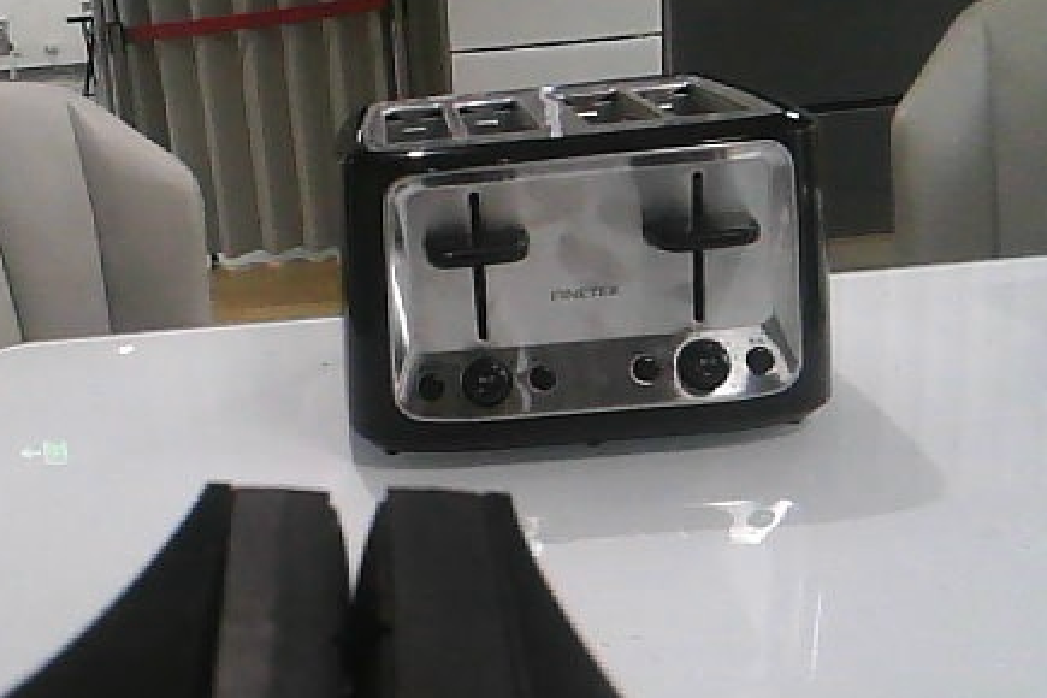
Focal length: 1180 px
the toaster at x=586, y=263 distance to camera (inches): 24.3
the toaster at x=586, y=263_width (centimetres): 24.7
